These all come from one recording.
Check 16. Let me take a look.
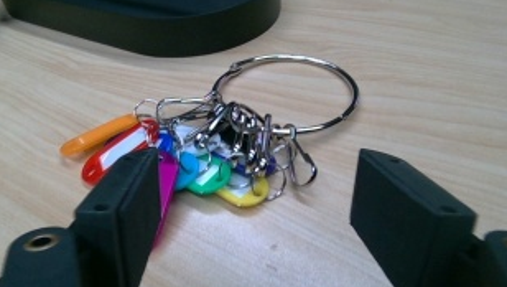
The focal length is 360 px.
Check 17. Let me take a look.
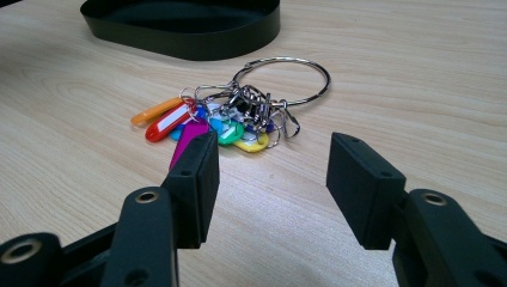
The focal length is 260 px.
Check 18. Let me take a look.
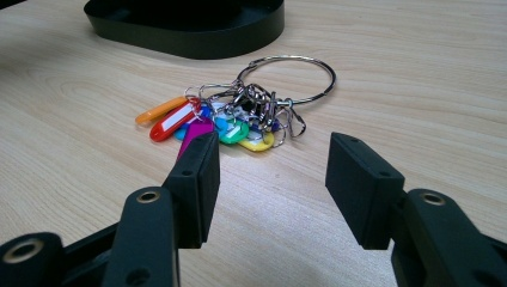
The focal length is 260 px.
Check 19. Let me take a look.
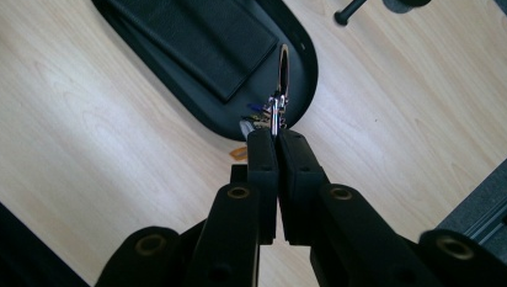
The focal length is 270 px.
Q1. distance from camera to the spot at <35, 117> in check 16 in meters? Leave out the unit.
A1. 0.216

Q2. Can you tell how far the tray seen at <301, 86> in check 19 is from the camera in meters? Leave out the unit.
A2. 0.318

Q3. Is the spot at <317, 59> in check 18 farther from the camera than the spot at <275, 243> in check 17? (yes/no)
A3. Yes.

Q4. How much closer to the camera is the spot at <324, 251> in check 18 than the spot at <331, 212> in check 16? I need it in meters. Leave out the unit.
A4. 0.031

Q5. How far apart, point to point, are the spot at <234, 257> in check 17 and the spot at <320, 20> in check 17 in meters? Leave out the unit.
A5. 0.305

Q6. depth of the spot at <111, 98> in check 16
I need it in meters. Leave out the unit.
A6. 0.228

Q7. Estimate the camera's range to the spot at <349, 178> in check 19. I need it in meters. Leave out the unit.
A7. 0.332

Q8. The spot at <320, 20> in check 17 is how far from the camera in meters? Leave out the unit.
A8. 0.327

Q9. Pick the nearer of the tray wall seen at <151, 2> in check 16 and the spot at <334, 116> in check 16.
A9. spot at <334, 116> in check 16

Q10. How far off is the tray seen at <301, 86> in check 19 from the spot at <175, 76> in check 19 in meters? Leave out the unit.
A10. 0.149

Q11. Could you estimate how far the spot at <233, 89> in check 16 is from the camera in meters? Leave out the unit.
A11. 0.229

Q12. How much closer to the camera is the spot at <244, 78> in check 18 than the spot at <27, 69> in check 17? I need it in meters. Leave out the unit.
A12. 0.060

